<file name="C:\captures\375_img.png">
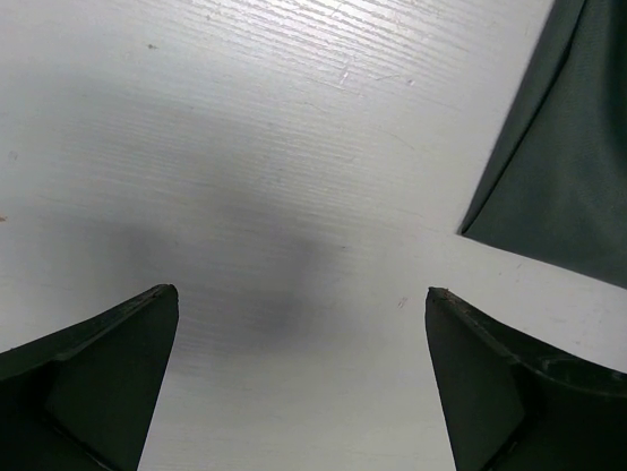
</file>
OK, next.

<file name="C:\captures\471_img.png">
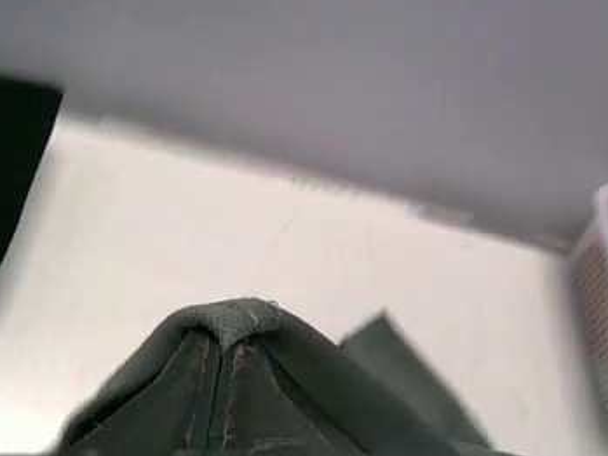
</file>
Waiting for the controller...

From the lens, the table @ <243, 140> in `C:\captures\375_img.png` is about 199 mm away.
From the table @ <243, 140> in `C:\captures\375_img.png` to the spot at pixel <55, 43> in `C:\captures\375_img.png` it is 81 mm.
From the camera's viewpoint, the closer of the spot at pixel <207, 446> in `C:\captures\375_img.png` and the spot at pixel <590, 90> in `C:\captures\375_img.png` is the spot at pixel <590, 90> in `C:\captures\375_img.png`.
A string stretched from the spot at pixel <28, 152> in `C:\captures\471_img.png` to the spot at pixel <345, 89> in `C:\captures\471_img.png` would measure 324 mm.
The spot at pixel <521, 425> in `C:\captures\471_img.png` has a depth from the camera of 711 mm.
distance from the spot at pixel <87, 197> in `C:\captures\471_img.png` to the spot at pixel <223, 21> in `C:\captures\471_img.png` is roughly 217 mm
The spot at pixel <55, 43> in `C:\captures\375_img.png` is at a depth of 175 mm.
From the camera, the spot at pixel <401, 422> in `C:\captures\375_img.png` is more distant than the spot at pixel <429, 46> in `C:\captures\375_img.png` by 76 mm.
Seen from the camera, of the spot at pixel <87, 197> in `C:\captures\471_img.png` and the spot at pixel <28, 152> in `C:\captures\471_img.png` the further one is the spot at pixel <87, 197> in `C:\captures\471_img.png`.
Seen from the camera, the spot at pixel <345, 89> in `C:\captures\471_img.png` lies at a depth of 722 mm.
